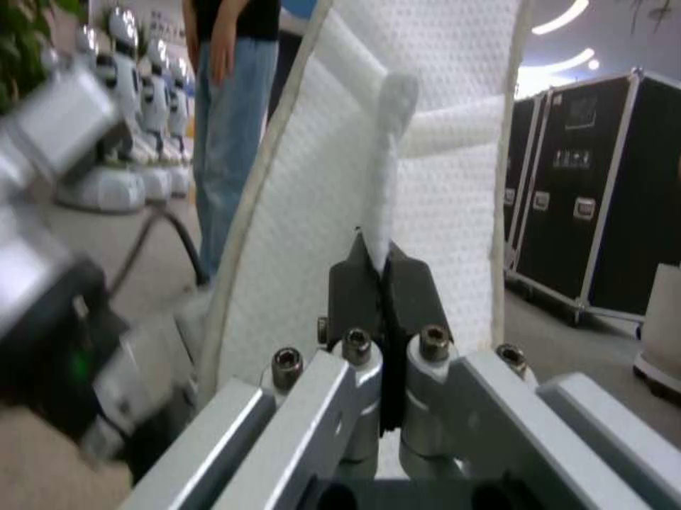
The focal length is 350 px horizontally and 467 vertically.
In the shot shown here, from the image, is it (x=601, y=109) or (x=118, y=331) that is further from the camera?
(x=601, y=109)

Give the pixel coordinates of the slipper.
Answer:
(440, 178)

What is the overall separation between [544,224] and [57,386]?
309.2cm

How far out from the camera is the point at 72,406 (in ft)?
0.455

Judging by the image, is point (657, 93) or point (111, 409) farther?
point (657, 93)

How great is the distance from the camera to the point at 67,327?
140mm

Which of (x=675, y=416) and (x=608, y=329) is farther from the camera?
(x=608, y=329)

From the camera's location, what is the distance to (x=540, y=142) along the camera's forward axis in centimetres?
271.9

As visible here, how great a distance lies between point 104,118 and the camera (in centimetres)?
15.7

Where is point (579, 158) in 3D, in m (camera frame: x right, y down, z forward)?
(1.736, -0.529, 2.439)

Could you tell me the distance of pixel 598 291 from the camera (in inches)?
92.64

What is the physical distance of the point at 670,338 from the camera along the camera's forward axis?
1605 millimetres

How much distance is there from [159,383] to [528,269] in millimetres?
3125

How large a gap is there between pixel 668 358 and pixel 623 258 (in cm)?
90.5

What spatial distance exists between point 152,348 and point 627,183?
2923mm

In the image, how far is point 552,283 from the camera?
100.90 inches

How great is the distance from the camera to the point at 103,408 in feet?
0.461

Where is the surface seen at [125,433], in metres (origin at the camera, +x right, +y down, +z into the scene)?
(-0.092, 0.057, 0.142)
